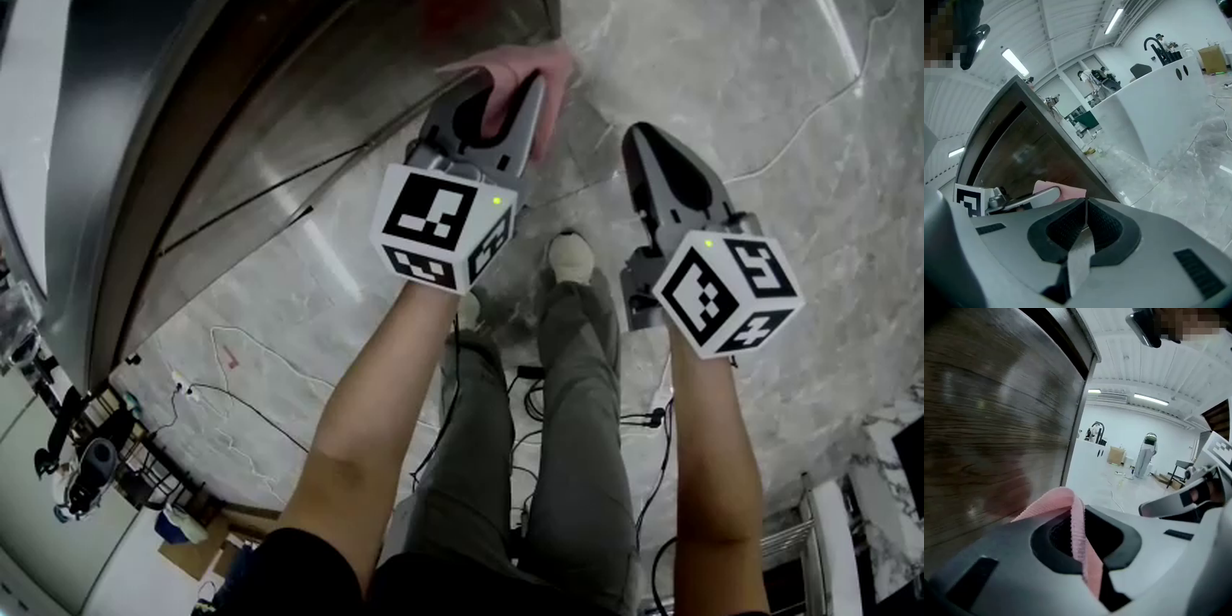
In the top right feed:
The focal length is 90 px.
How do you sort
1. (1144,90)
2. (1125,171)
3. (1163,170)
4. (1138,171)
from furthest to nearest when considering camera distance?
1. (1125,171)
2. (1138,171)
3. (1163,170)
4. (1144,90)

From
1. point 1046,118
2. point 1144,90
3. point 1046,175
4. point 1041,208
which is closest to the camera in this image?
point 1041,208

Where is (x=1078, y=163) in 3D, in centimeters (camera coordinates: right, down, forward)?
(0.2, 2.5, 24.0)

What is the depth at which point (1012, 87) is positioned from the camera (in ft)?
0.55

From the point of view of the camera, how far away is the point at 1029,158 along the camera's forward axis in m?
0.22

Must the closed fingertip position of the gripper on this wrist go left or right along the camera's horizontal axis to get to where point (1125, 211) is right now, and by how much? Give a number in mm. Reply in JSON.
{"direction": "right", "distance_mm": 37}

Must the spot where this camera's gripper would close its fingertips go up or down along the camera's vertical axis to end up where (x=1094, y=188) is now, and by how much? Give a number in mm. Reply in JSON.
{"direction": "down", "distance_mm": 53}

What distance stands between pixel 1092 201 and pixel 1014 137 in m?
0.23

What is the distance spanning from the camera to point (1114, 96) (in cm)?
40.9

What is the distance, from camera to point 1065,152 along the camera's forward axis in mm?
227

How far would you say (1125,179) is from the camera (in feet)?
2.07

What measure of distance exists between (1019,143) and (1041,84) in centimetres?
402.5

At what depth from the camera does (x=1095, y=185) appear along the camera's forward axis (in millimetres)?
267

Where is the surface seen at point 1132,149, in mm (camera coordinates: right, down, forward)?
(441, -37, 665)

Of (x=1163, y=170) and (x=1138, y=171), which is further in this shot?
(x=1138, y=171)

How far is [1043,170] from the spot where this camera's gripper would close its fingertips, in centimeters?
16.0

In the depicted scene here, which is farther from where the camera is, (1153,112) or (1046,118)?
(1153,112)

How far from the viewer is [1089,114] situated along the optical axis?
274.4 centimetres

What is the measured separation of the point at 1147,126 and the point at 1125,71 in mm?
4380

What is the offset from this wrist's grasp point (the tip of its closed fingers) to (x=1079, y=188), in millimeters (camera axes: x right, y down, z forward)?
(0, 49, 156)

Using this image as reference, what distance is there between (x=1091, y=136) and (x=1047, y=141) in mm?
2132

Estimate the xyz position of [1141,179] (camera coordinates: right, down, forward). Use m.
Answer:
(0.432, 0.180, 0.534)

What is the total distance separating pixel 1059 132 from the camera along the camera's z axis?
216 mm

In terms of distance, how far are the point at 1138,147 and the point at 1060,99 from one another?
361.6cm

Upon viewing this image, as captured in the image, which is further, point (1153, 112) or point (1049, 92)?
point (1049, 92)

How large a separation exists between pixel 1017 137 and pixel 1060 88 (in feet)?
12.75

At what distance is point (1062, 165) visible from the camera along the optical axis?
0.778 feet
